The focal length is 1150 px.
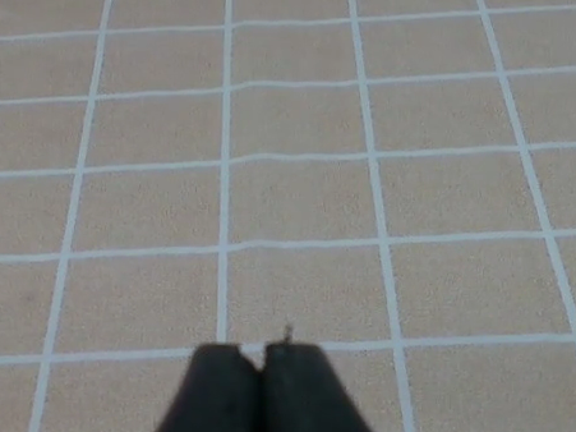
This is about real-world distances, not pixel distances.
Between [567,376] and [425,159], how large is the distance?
91mm

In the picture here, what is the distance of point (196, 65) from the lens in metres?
0.41

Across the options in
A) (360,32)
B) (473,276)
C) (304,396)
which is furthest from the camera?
(360,32)

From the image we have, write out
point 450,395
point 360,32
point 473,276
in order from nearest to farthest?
point 450,395, point 473,276, point 360,32

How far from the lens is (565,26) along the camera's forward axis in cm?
41.3

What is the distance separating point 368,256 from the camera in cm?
33.5

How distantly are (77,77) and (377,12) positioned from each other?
0.11 metres

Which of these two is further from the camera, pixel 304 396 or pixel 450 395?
pixel 450 395

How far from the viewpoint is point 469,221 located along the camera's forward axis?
344 mm

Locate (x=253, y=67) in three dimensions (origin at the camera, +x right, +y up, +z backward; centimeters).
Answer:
(-1.2, 5.3, -40.4)

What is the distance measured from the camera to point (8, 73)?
408 millimetres

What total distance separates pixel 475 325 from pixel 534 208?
5.0 cm

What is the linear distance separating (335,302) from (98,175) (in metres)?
0.09

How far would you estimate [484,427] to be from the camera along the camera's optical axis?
290mm

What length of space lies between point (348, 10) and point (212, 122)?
80mm

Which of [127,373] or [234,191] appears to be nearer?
[127,373]

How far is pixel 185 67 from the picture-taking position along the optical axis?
1.332 ft

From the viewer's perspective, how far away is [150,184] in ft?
1.19

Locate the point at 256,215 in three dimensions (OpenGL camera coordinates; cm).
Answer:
(-1.0, 0.0, -35.0)

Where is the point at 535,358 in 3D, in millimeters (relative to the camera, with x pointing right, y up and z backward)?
(64, -37, -306)

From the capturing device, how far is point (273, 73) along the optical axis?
1.315ft

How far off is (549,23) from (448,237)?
11.6 cm

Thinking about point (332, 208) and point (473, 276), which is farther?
point (332, 208)
